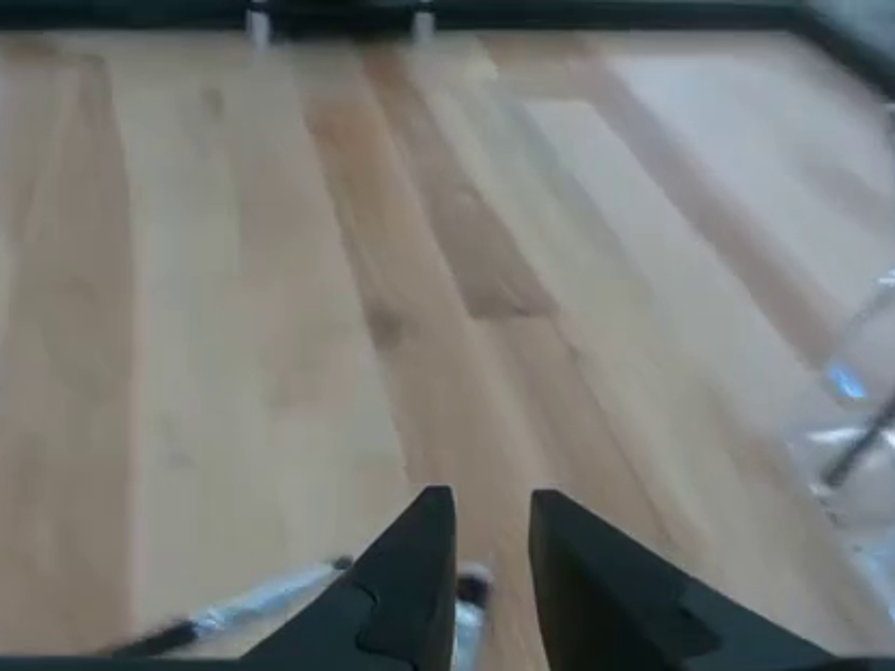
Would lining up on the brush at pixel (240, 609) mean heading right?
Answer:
No
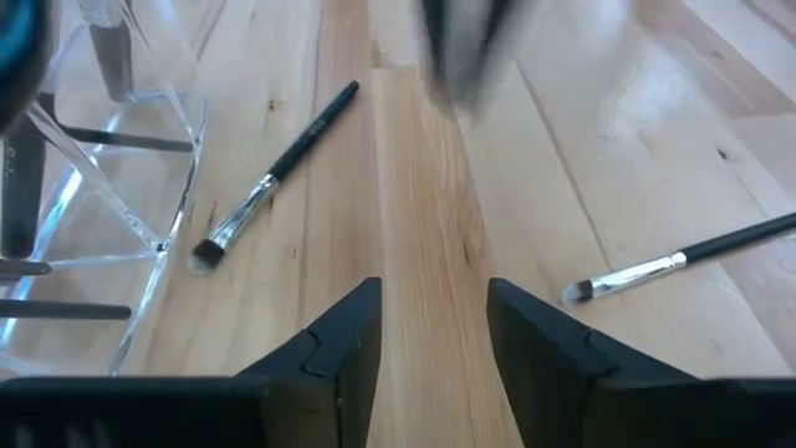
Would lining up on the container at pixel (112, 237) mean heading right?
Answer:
No
